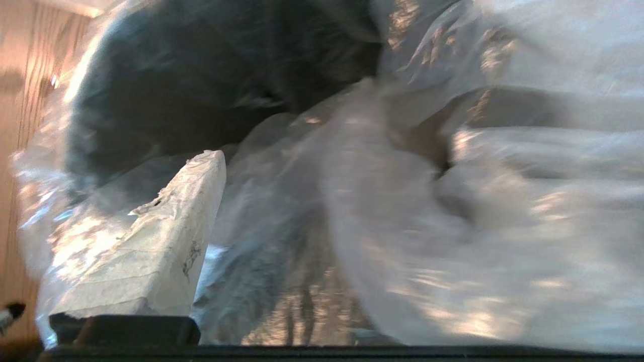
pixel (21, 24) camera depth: 49.7 cm
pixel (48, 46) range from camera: 49.2 cm
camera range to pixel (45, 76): 49.7 cm
